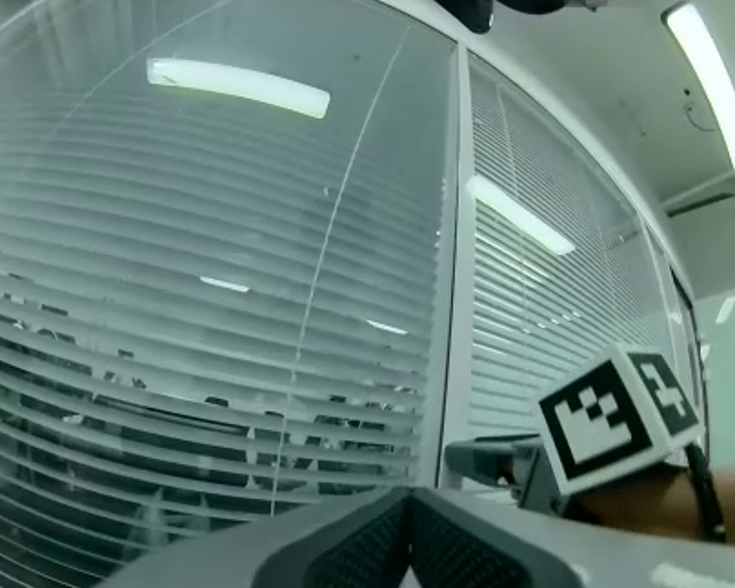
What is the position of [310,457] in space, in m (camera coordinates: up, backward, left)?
(-0.152, -0.231, 0.060)

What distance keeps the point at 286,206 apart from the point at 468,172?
0.973ft

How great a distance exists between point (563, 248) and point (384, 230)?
1.427 ft

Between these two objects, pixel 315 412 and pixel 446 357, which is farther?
pixel 446 357

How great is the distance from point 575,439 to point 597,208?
3.159 feet

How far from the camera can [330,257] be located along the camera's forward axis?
320 millimetres

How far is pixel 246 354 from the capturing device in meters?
0.252

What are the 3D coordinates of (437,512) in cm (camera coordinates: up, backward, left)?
(-7.0, -6.8, -2.1)

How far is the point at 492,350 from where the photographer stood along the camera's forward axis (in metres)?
0.349

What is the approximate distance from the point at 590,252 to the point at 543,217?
0.201 meters

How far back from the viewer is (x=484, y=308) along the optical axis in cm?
37.2

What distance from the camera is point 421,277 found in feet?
1.151

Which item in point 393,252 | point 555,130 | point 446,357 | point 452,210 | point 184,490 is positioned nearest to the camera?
point 184,490

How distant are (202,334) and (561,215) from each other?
0.740 metres

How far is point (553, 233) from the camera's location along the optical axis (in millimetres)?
528

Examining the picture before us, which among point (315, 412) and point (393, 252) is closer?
point (315, 412)

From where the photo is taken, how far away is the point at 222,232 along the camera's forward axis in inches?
11.36

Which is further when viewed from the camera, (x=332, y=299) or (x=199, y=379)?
(x=332, y=299)

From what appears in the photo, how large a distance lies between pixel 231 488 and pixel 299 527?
20.5 centimetres

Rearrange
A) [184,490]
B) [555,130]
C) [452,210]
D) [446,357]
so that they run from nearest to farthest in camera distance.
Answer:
1. [184,490]
2. [446,357]
3. [452,210]
4. [555,130]

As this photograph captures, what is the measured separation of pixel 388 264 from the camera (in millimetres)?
342

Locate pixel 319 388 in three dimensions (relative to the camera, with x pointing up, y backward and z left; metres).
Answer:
(-0.092, -0.261, 0.050)

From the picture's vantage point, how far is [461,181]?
0.420m
